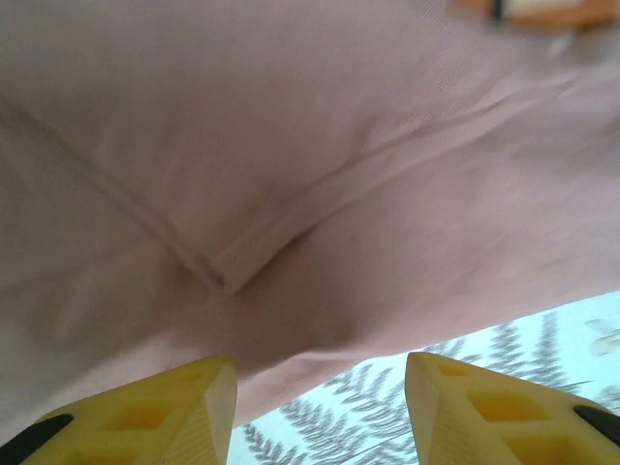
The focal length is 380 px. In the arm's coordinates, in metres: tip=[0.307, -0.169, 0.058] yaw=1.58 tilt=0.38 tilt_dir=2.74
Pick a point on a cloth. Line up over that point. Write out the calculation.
Cloth: pixel (304, 189)
Going straight down, the gripper lands at: (302, 319)
Error right in the picture ≈ 0.001 m
Error up in the picture ≈ 0.045 m
Picture right, in the arm's axes = (cos(yaw), sin(yaw)) = (cos(1.58), sin(1.58)) = (-0.009, 1.000)
Picture up, in the arm's axes = (-sin(yaw), cos(yaw)) = (-1.000, -0.009)
Move = error right * picture right + error up * picture up = 0.001 * (-0.009, 1.000) + 0.045 * (-1.000, -0.009) = (-0.045, 0.001) m
Target = tip + move = (0.307, -0.169) + (-0.045, 0.001) = (0.262, -0.168) m
Length of the move = sqrt((-0.045)^2 + 0.001^2) = 0.045 m
Lined up already (within 0.02 m)? 0.045 >= 0.02, so no
